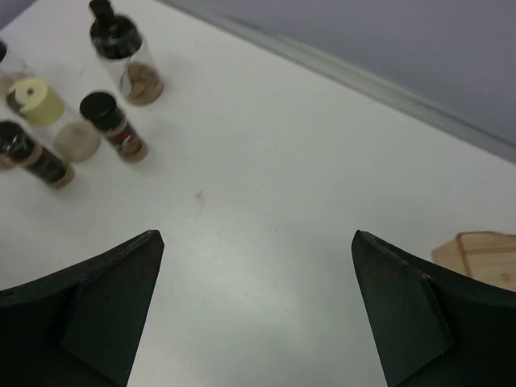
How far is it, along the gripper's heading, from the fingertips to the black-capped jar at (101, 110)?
Roughly 8.1 in ahead of the tips.
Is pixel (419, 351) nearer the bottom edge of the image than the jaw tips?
Yes.
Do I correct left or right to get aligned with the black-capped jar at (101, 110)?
Pretty sure it's left.
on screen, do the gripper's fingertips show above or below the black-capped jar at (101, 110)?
The gripper's fingertips appear below the black-capped jar at (101, 110) in the shot.
